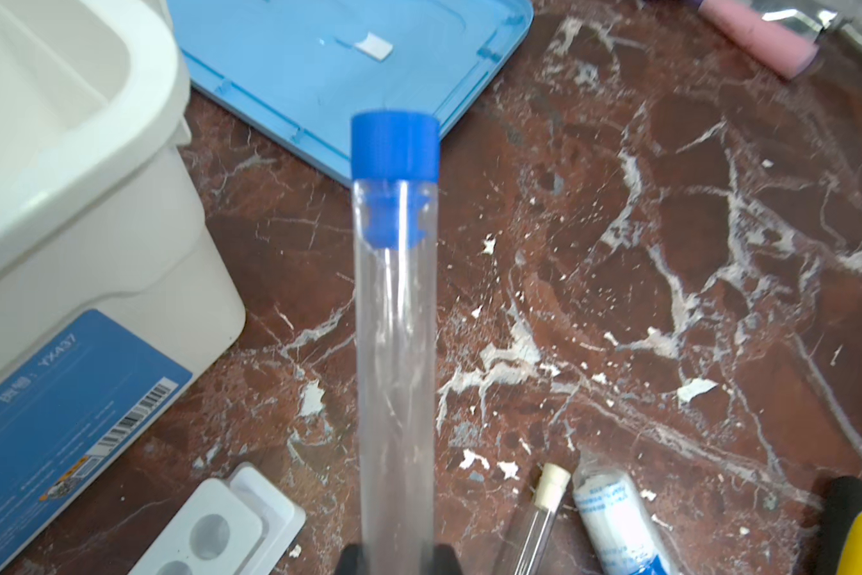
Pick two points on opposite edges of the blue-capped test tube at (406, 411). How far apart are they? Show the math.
Actual span ≈ 1.4 cm
Opposite edges: (358, 411), (434, 411)
Span in the image = 434 − 358 = 76 px
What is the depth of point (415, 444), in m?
0.080
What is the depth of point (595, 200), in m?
0.326
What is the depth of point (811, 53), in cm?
36.6
